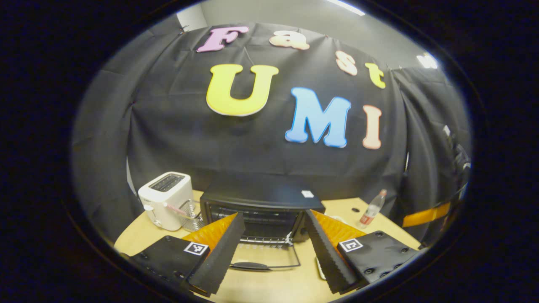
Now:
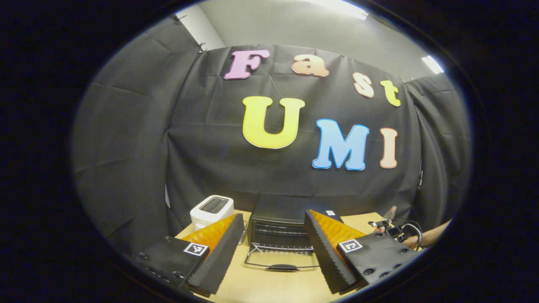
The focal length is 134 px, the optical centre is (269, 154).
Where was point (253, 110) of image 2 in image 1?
[220, 76]
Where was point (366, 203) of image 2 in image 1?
[348, 186]
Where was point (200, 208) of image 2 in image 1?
[151, 186]
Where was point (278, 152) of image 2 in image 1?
[247, 123]
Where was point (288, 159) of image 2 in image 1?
[257, 130]
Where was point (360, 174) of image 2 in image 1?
[341, 152]
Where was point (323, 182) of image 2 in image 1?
[298, 159]
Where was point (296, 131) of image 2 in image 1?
[267, 97]
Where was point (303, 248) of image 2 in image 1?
[276, 241]
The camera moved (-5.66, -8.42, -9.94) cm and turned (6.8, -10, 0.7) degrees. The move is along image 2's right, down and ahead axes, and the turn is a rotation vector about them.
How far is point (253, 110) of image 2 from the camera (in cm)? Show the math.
Same point in image 1: (220, 76)
Lens distortion: too large to triangulate
Depth by eye ≈ 72.4 cm
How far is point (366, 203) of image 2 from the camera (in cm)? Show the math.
Same point in image 1: (348, 186)
Lens distortion: too large to triangulate
Depth by eye ≈ 69.7 cm
